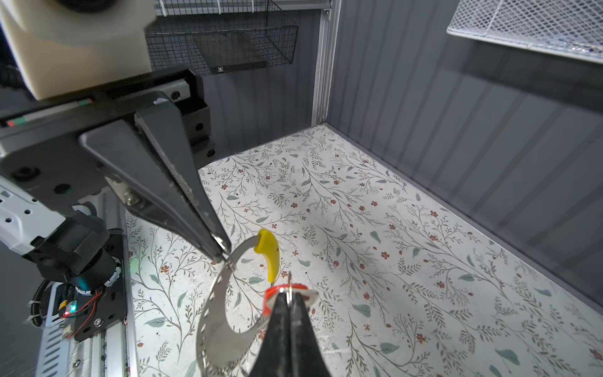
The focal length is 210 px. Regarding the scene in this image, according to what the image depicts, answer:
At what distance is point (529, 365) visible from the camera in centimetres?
32.9

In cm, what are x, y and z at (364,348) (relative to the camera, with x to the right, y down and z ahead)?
(12.0, 25.0, 34.1)

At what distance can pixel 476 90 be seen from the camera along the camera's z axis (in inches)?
18.02

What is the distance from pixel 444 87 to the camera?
50.5 centimetres

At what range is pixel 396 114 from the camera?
635 mm

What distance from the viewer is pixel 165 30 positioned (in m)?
0.491

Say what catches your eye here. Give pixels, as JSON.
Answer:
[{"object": "red tag", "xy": [282, 289]}, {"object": "keyring", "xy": [212, 306]}]

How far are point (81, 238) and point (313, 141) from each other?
2.108 feet

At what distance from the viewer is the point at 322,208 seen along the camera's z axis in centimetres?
54.9

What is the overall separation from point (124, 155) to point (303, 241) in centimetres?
41.8

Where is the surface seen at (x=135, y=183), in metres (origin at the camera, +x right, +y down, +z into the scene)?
(-0.073, 0.000, 0.099)

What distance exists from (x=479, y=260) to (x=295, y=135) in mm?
616

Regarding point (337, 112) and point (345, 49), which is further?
point (337, 112)

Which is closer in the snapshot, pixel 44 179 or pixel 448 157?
pixel 44 179

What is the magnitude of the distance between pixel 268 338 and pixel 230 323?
36.0cm

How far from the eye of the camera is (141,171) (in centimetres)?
10.0

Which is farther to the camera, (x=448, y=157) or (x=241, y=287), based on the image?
(x=448, y=157)

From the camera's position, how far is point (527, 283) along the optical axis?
418mm
